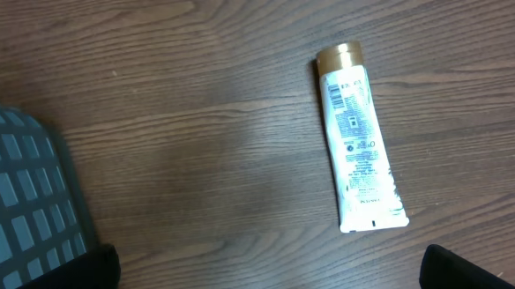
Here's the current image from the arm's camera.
What's the approach distance from the fingertips to the gold cap at x=340, y=56?
=> It's 239 mm.
Where's the gold cap at x=340, y=56 relative to the claw, left or right?
=> Pretty sure it's right.
In the wrist-mounted camera's frame, is an up or a down shift needed to point at the gold cap at x=340, y=56?
=> Up, toward the gold cap at x=340, y=56.
